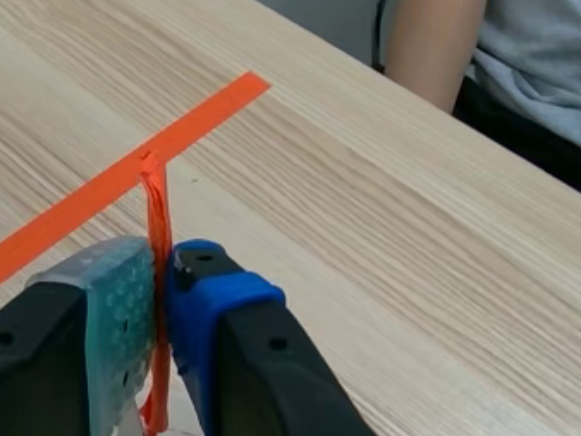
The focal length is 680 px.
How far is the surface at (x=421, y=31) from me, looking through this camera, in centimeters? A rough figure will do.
65 cm
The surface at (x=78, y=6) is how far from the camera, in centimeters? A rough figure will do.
47 cm
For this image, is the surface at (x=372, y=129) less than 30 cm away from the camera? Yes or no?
No
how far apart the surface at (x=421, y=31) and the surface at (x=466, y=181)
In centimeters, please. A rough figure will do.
28 cm
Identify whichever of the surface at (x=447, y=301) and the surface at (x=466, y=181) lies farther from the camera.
The surface at (x=466, y=181)
